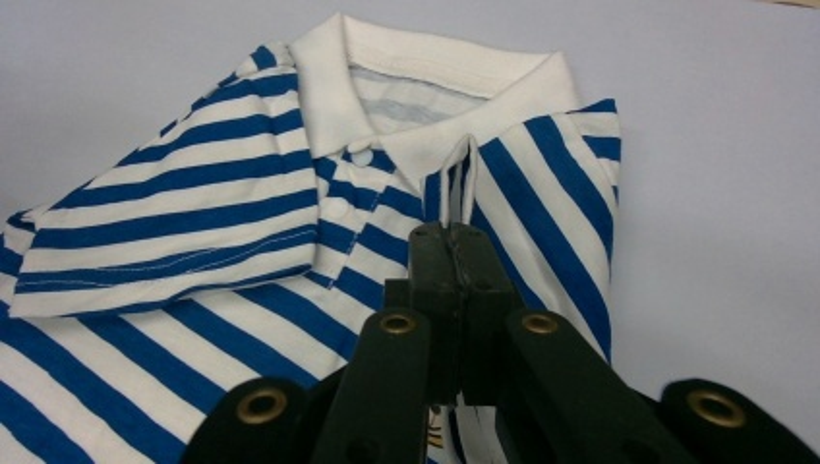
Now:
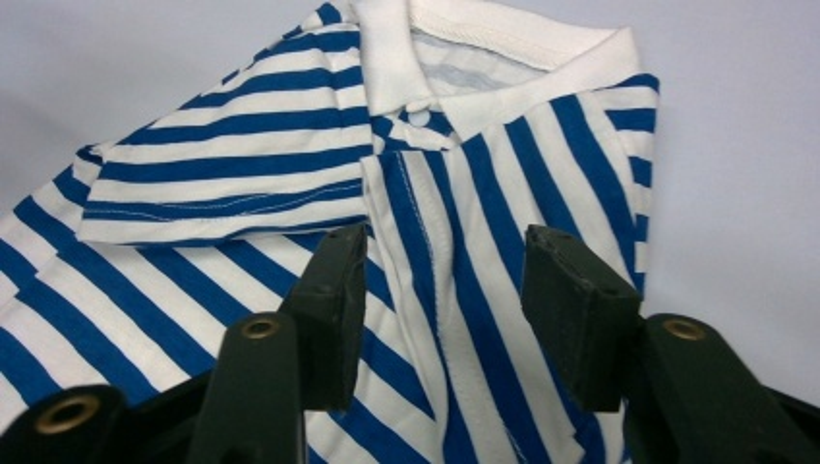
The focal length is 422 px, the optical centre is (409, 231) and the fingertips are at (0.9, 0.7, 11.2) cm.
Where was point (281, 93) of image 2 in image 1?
[220, 143]
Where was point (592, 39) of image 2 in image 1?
[527, 64]
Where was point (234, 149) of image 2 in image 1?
[175, 205]
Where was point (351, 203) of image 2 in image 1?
[295, 253]
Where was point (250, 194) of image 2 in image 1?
[194, 250]
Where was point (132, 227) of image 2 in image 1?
[70, 296]
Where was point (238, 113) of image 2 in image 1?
[177, 166]
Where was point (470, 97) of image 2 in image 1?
[410, 133]
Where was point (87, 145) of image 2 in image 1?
[19, 212]
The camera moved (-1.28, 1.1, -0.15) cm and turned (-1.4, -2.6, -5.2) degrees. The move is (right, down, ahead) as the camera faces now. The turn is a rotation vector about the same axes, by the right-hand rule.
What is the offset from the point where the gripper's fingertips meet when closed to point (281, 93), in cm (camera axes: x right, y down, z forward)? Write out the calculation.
Same point in image 1: (220, 143)
Lens distortion: small
With the camera's turn undone = (220, 143) rotated by (1.4, 2.6, 5.2) degrees = (251, 118)
Parallax in x = 251 − 281 = -30 px
Pixels from centre = 251 − 409 = -158 px
Depth = (focal length × move right − pixels from centre × move ahead) ÷ parallax = (422 × (-1.28) − (-158) × (-0.15)) ÷ (-30) = (-540.16 − 23.7) ÷ (-30) = -563.86 ÷ (-30) = 18.8 cm
Right of the camera = (x − centre x) × depth ÷ focal length = (281 − 409) × 18.8 ÷ 422 = -5.7 cm
Down from the camera = (y − centre y) × depth ÷ focal length = (93 − 231) × 18.8 ÷ 422 = -6.1 cm
From the fingertips = (right, down, depth) − fingertips = (-5.7, -6.1, 18.8) − (0.9, 0.7, 11.2) = (-6.6, -6.8, 7.6) cm
If I closed now, would that point be between the fingertips? no
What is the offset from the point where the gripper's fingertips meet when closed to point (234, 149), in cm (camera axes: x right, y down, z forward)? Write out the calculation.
Same point in image 1: (175, 205)
Lens distortion: small
With the camera's turn undone = (175, 205) rotated by (1.4, 2.6, 5.2) degrees = (203, 176)
Parallax in x = 203 − 234 = -31 px
Pixels from centre = 203 − 409 = -206 px
Depth = (focal length × move right − pixels from centre × move ahead) ÷ parallax = (422 × (-1.28) − (-206) × (-0.15)) ÷ (-31) = (-540.16 − 30.9) ÷ (-31) = -571.06 ÷ (-31) = 18.4 cm
Right of the camera = (x − centre x) × depth ÷ focal length = (234 − 409) × 18.4 ÷ 422 = -7.6 cm
Down from the camera = (y − centre y) × depth ÷ focal length = (149 − 231) × 18.4 ÷ 422 = -3.6 cm
From the fingertips = (right, down, depth) − fingertips = (-7.6, -3.6, 18.4) − (0.9, 0.7, 11.2) = (-8.5, -4.3, 7.2) cm
If I closed now, would that point be between the fingertips? no
